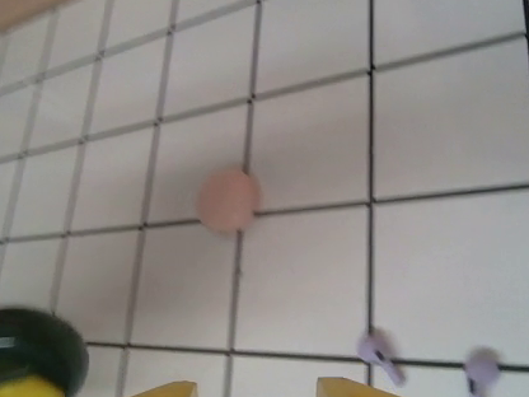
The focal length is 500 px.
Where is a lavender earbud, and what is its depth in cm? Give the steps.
Pixel: (375, 349)
Edges: (366, 336), (397, 384)
Size in pixels = √((397 − 366)² + (384 − 336)²) = 57 px
Actual size ≈ 3.1 cm
Depth = focal length × actual size / size in pixels = 500 × 3.1 / 57 = 27.2 cm
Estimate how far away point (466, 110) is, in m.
0.314
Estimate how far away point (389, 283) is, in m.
0.308
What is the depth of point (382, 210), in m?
0.324
